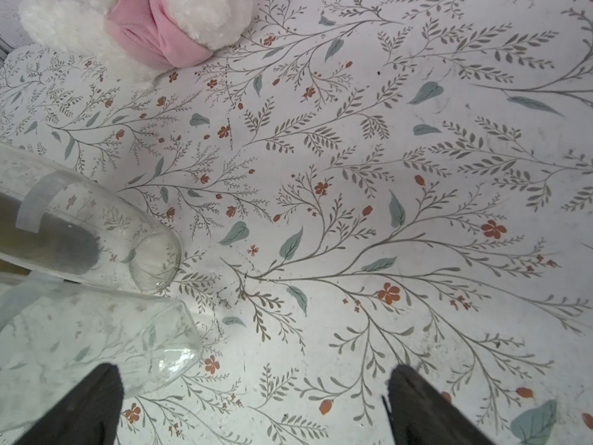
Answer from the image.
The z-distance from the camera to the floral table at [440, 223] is 27.7 cm.
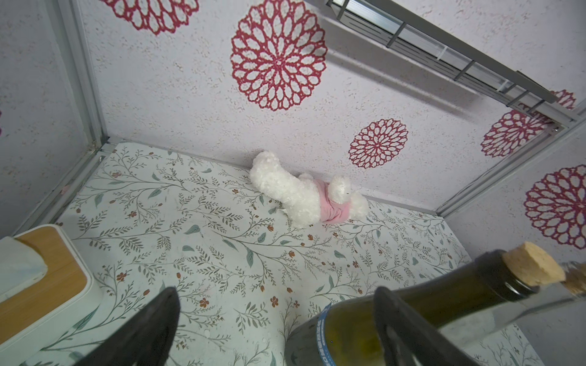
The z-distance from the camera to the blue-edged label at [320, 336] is 25.1 cm.
